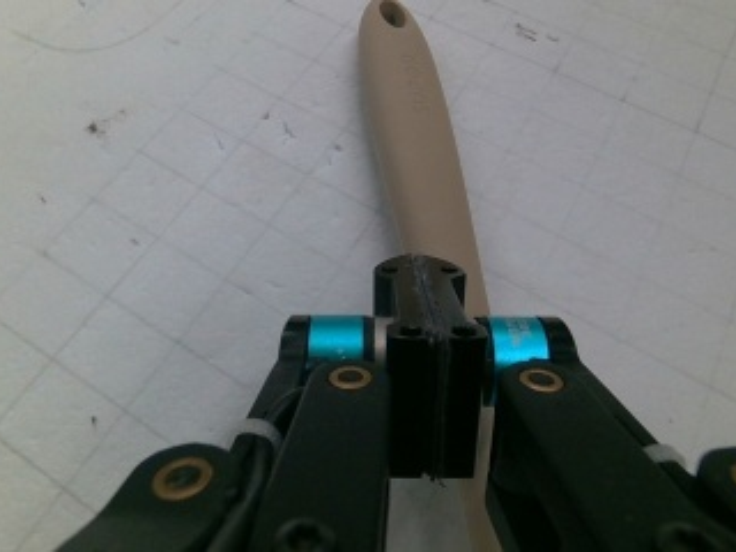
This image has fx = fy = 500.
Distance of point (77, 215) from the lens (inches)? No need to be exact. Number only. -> 5
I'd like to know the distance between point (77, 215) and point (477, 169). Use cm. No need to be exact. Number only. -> 12
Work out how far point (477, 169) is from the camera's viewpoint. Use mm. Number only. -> 149
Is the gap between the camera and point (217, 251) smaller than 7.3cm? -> no
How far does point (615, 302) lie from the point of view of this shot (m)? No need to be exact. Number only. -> 0.13
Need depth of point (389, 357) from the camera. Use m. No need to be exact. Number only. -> 0.08
